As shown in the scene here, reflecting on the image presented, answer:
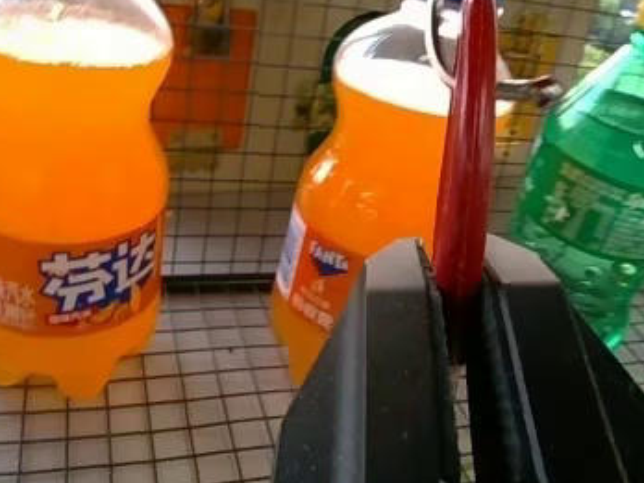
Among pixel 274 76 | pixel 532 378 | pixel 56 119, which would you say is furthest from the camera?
pixel 274 76

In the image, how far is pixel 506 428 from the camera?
0.064 meters

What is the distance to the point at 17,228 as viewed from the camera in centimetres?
21.1

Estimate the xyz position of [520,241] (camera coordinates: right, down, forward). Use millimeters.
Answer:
(79, 0, 287)

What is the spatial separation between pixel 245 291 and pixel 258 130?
3.68 inches

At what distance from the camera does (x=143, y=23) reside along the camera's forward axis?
0.678 feet

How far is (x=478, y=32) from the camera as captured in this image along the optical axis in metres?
0.073

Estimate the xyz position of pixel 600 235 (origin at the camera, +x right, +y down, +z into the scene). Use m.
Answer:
(0.100, -0.002, 0.256)

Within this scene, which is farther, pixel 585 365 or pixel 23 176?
pixel 23 176

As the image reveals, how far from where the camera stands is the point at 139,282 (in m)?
0.239

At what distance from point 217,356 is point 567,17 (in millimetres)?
285

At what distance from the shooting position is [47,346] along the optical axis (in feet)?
0.767

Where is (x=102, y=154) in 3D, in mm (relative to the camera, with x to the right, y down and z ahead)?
(-61, -24, 209)

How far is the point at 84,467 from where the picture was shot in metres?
0.226

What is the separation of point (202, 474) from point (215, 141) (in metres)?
0.188

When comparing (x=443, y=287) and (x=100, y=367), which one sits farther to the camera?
(x=100, y=367)

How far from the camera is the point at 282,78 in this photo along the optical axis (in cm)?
36.3

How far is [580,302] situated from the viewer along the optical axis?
0.275 meters

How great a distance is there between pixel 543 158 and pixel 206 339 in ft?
0.479

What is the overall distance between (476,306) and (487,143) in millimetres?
18

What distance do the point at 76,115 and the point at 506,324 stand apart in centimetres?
15.8

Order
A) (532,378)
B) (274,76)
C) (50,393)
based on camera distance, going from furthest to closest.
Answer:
1. (274,76)
2. (50,393)
3. (532,378)
